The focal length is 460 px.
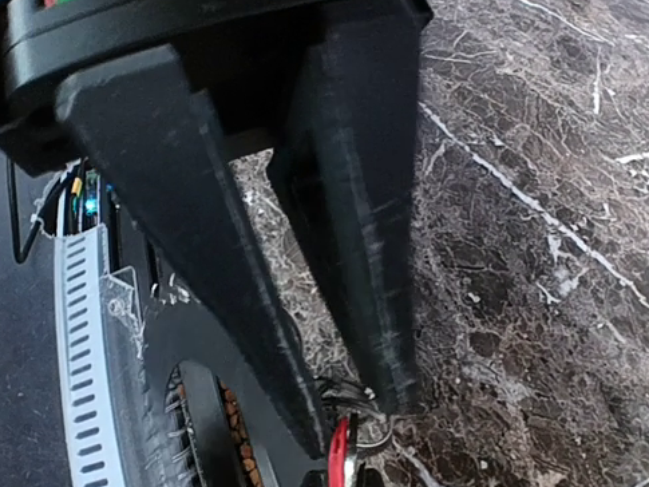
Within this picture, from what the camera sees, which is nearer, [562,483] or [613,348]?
[562,483]

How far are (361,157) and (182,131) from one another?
0.095 ft

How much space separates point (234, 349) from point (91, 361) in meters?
0.100

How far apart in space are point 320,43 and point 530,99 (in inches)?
13.14

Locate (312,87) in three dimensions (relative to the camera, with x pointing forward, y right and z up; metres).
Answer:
(0.074, -0.002, 0.026)

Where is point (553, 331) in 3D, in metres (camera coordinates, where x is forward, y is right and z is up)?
(0.235, 0.130, -0.049)

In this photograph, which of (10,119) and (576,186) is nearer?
(10,119)

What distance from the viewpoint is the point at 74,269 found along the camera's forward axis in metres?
0.309

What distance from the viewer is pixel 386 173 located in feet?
0.251

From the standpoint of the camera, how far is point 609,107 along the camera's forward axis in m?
0.328

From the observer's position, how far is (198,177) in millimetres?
66

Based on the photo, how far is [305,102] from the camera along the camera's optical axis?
0.263 ft

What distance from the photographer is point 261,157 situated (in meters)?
0.343

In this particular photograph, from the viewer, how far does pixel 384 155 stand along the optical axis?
76 mm

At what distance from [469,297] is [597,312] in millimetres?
80

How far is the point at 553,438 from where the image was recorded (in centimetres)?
20.2

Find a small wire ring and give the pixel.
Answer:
[376, 446]

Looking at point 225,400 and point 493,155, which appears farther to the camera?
point 493,155
